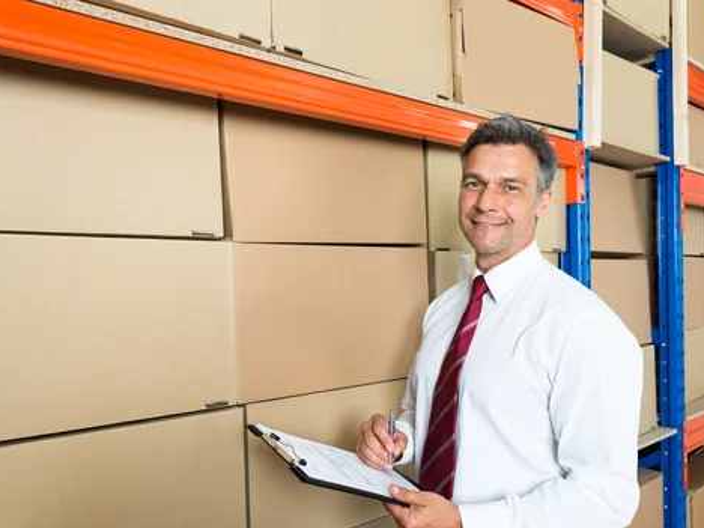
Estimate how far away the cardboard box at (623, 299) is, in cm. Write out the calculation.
Opposite edges: (641, 259), (641, 344)
Real size ~ 28.2 cm
Size in the image = 344 - 259 = 85 px
Focal length ~ 590 px
Distance from the camera = focal length * real size / size in the image = 590 * 28.2 / 85 = 195.7 cm
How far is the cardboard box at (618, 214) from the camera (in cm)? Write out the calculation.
Opposite edges: (623, 169), (623, 254)
Real size ~ 28.7 cm
Size in the image = 254 - 169 = 85 px
Distance from the camera = focal length * real size / size in the image = 590 * 28.7 / 85 = 199.2 cm
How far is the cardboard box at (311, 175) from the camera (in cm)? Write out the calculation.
Opposite edges: (226, 175), (425, 175)
Real size ~ 39.1 cm
Size in the image = 425 - 226 = 199 px
Distance from the camera = focal length * real size / size in the image = 590 * 39.1 / 199 = 115.9 cm
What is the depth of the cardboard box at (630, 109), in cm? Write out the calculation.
Opposite edges: (604, 52), (657, 155)
Real size ~ 37.6 cm
Size in the image = sqrt((657 - 604)**2 + (155 - 52)**2) = 116 px
Distance from the camera = focal length * real size / size in the image = 590 * 37.6 / 116 = 191.2 cm
